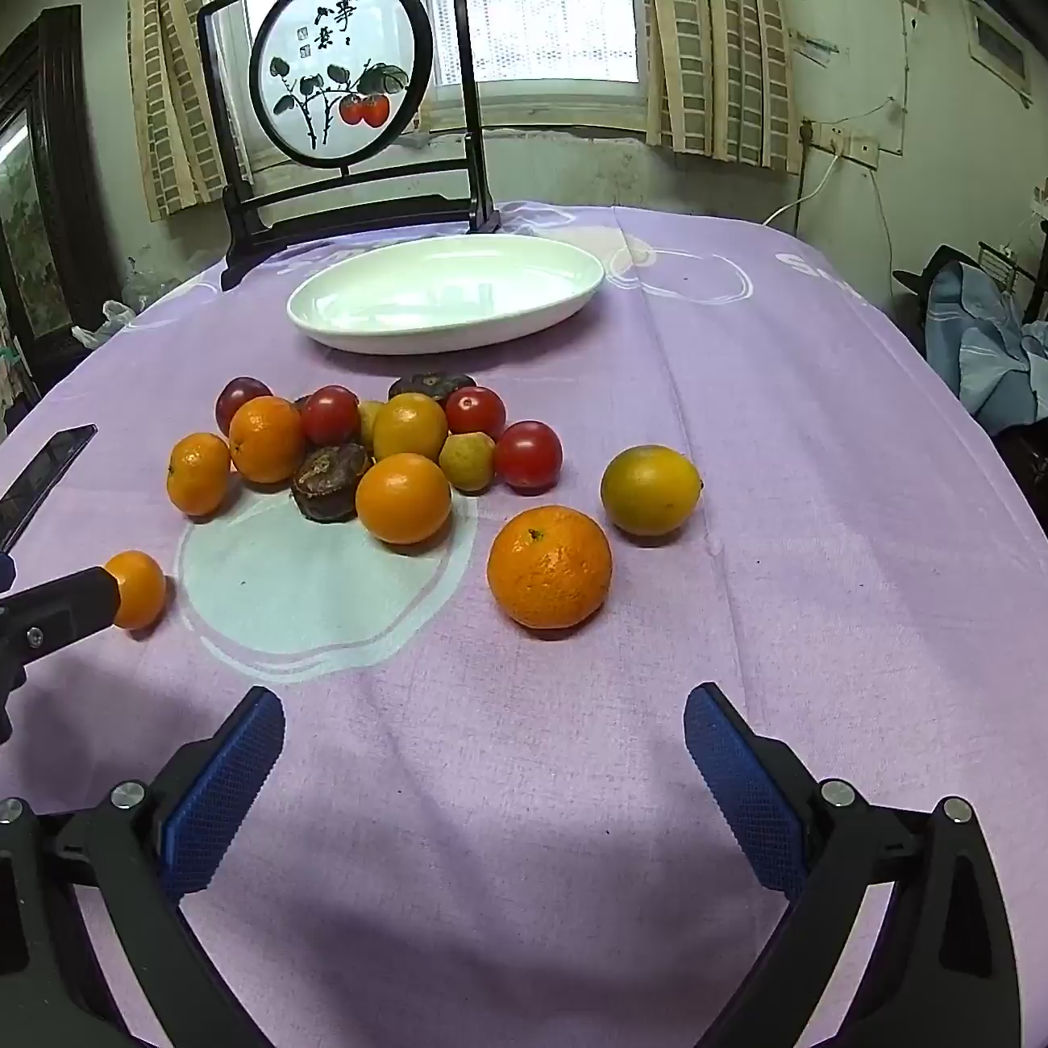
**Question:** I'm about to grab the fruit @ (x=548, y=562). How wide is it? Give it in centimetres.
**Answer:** 4.2 cm, roughly.

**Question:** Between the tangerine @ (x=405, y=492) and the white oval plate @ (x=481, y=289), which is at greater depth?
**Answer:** It would be the white oval plate.

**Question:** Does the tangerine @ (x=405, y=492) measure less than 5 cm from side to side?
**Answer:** yes

